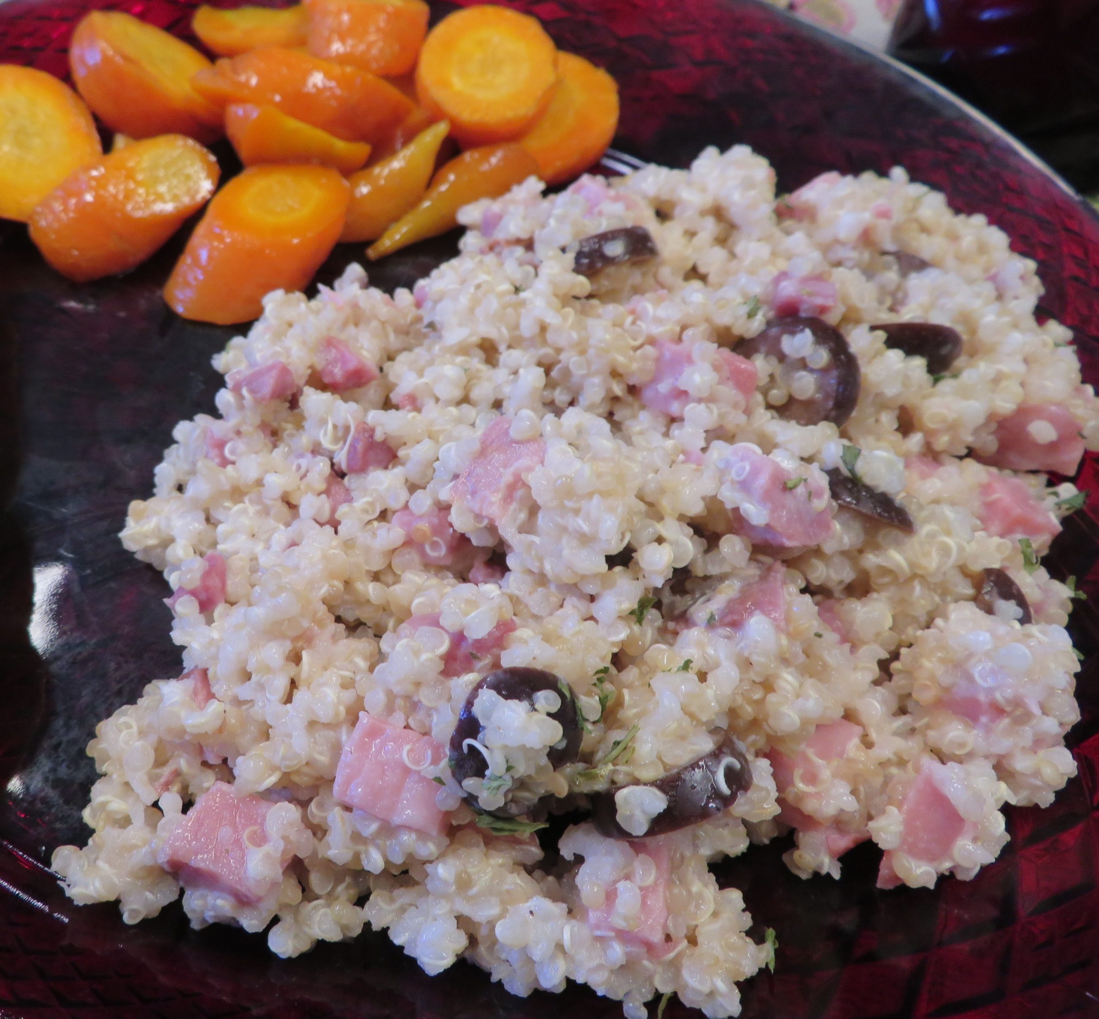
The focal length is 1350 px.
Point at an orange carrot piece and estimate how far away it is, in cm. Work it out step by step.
Location: (308, 93)
Edges: (195, 75), (409, 112)
Span in pixels = √((409 − 195)² + (112 − 75)²) = 217 px
Actual span ≈ 3.9 cm
Distance from the camera = focal length × actual span ÷ span in pixels = 1350 × 3.9 ÷ 217 = 24.3 cm
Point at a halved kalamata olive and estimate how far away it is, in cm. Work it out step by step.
Location: (683, 794)
Edges: (596, 828), (751, 766)
Span in pixels = √((751 − 596)² + (828 − 766)²) = 167 px
Actual span ≈ 2.0 cm
Distance from the camera = focal length × actual span ÷ span in pixels = 1350 × 2.0 ÷ 167 = 16.2 cm
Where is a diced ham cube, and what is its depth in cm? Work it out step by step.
Location: (221, 844)
Edges: (219, 782), (223, 892)
Span in pixels = √((223 − 219)² + (892 − 782)²) = 110 px
Actual span ≈ 1.4 cm
Distance from the camera = focal length × actual span ÷ span in pixels = 1350 × 1.4 ÷ 110 = 17.2 cm
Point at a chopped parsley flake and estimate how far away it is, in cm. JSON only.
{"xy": [508, 825], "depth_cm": 16.7}
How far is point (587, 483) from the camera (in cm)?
17.2
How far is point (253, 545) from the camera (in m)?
0.191
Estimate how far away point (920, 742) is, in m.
0.182
